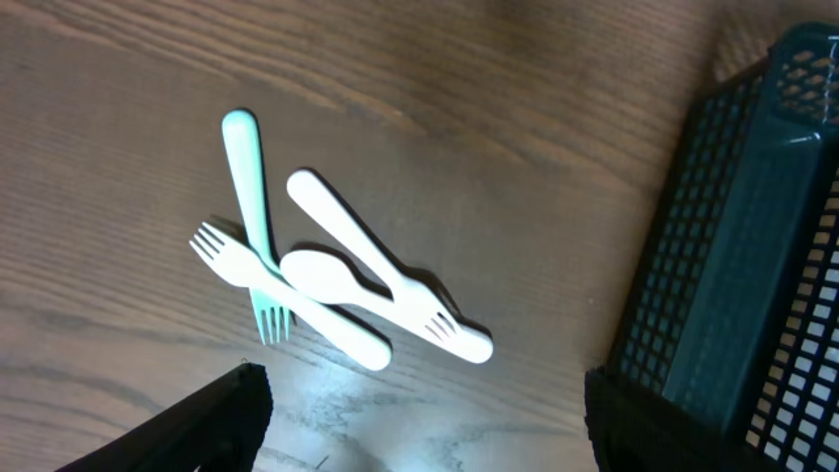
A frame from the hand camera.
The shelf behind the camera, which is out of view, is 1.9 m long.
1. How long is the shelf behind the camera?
1.9 m
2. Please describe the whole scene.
Three forks and a spoon lie in overlapping pairs on a brown wood-grain surface; one fork is mint green and the other pieces are white. A dark teal basket with a grid of holes stands along the right side. The black tips of a gripper reach in from the bottom edge.
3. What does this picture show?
It shows a few pieces of light-coloured cutlery on a brown wood-grain surface, with a dark basket to the right and two dark gripper fingers at the bottom.
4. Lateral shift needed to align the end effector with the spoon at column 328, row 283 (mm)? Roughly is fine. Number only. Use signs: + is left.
65
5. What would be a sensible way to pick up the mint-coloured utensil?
Grip it by the free end of its handle, and move the item lying across it first.
